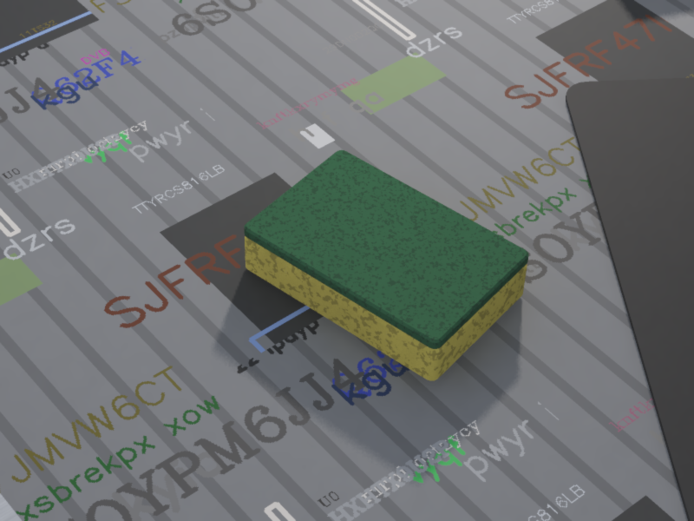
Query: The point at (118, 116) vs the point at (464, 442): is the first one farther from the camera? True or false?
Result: true
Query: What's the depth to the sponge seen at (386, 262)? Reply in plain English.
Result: Seen from the camera, the sponge seen at (386, 262) lies at a depth of 0.679 metres.
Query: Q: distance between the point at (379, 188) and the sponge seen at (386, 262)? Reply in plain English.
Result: The distance from the point at (379, 188) to the sponge seen at (386, 262) is 0.048 metres.
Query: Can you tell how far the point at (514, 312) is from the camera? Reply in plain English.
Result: Measured from the camera, the point at (514, 312) is 0.698 metres away.
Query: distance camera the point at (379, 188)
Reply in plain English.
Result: From where the picture was taken, the point at (379, 188) is about 0.713 metres away.
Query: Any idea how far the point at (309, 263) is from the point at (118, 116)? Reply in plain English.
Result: The distance from the point at (309, 263) to the point at (118, 116) is 0.168 metres.
